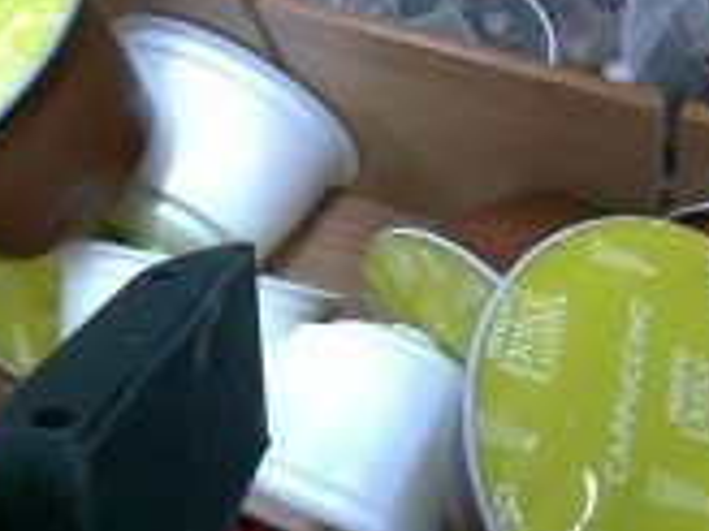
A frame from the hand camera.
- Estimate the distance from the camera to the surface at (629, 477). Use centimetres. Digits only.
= 9.3
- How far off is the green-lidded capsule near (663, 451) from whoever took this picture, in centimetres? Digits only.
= 8.8
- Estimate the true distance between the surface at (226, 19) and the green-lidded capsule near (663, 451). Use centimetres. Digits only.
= 10.8
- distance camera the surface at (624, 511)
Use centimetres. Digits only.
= 9.5
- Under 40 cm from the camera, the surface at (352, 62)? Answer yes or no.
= Yes.
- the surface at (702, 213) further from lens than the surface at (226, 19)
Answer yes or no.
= No.
